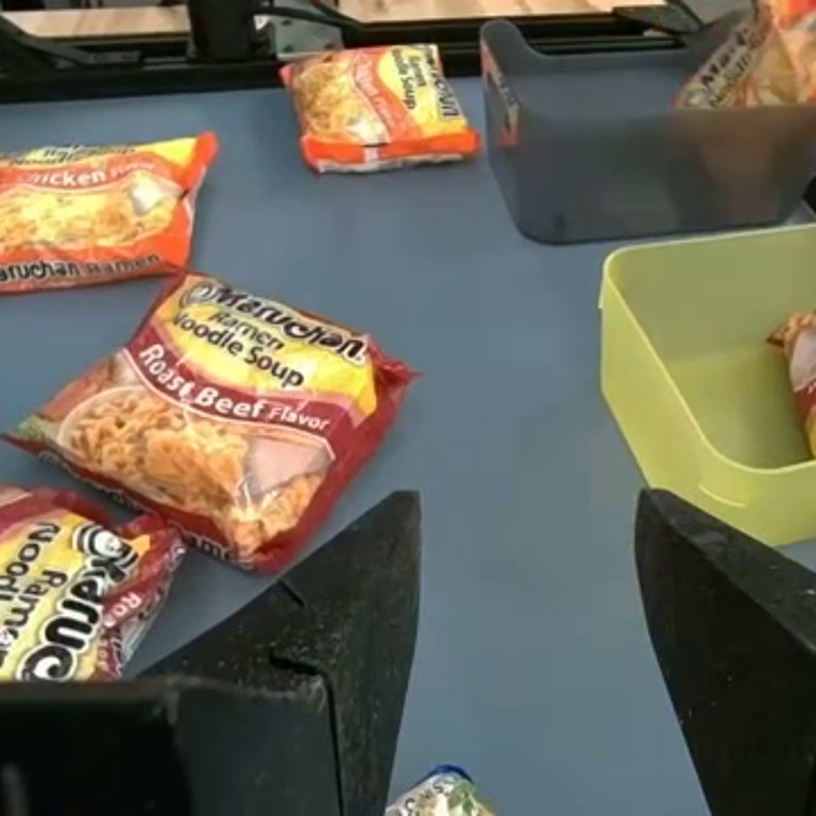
Input: Say whether the grey bin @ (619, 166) is less than 160 mm from the pincer tips. Return a boolean.
Output: false
